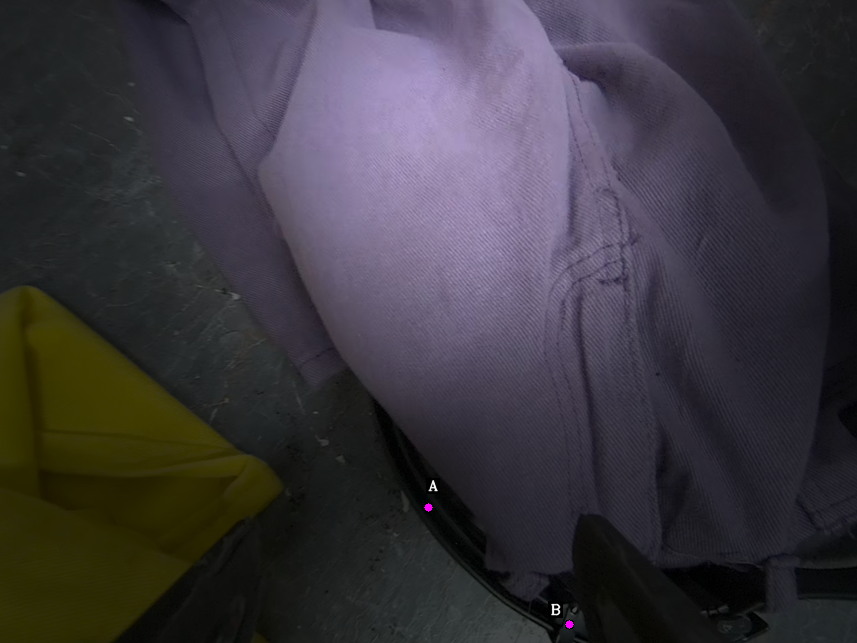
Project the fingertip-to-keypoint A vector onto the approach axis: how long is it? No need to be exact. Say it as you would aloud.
Seven centimetres
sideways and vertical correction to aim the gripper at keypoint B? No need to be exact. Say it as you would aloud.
Right six centimetres, down nine centimetres
